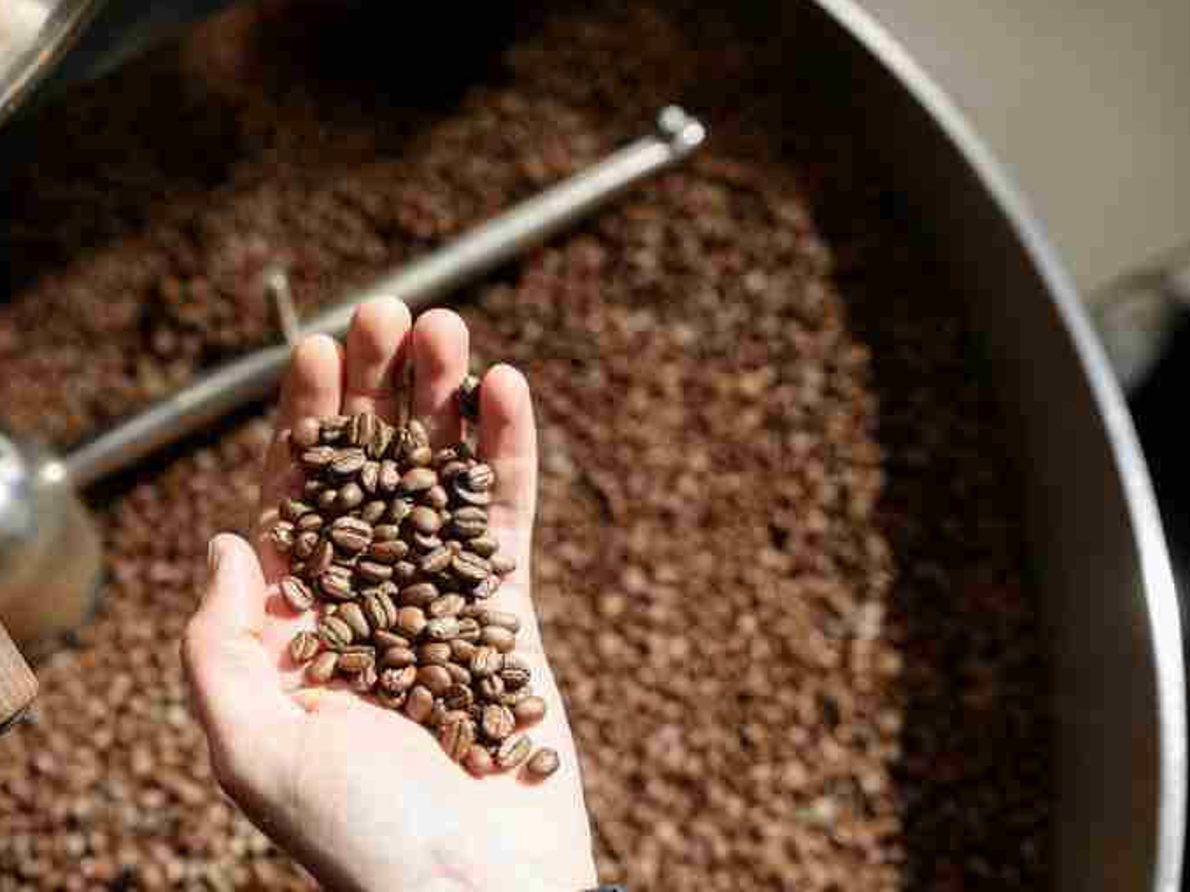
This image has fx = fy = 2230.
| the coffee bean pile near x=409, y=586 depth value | 69.1 centimeters. |
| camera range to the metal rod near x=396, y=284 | 83.7 centimeters. |
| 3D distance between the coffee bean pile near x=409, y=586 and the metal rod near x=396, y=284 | 18.1 centimeters. |
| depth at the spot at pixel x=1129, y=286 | 90.9 centimeters. |
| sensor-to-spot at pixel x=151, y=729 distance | 81.7 centimeters. |
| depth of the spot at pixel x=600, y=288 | 88.7 centimeters. |
